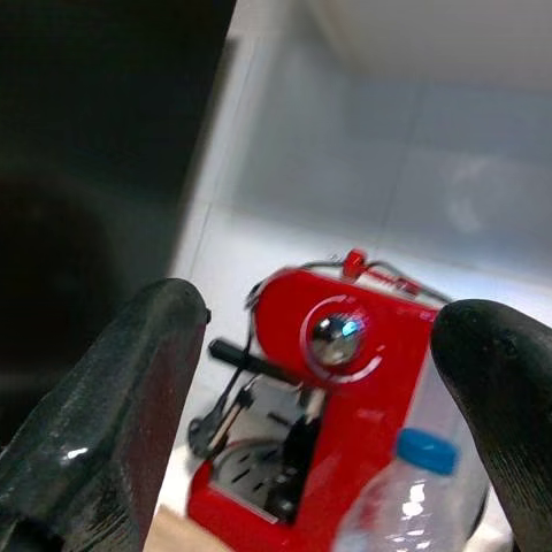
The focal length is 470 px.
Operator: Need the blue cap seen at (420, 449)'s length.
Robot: The true length of the blue cap seen at (420, 449), not its pixel size, is 29 millimeters.
